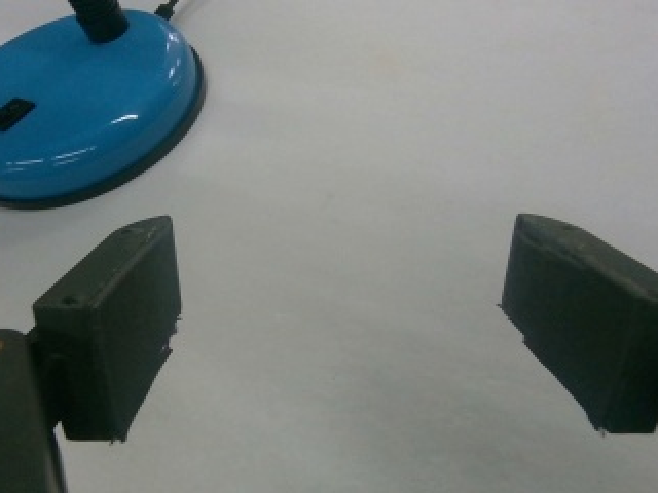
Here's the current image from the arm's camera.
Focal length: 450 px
Input: Which one is farther, camera-wise: the spot at (547, 105) or the spot at (609, 212)?
Output: spot at (547, 105)
Input: The spot at (498, 370) is it farther from camera than the spot at (648, 81)? Reply YES or NO.
Output: NO
Input: Depth reading at the spot at (628, 298) in cm? Leave out the unit.
Output: 7.0
Input: I'm wondering how far the spot at (547, 105) is from the spot at (609, 212). [cm] Leave out the unit.
Output: 6.4
Input: farther from camera: the spot at (447, 409) or the spot at (515, 107)?
Output: spot at (515, 107)
Input: Find the real distance, not the image one, between the spot at (498, 370) and the spot at (515, 107). [cm] Leave out the unit.
Output: 13.0
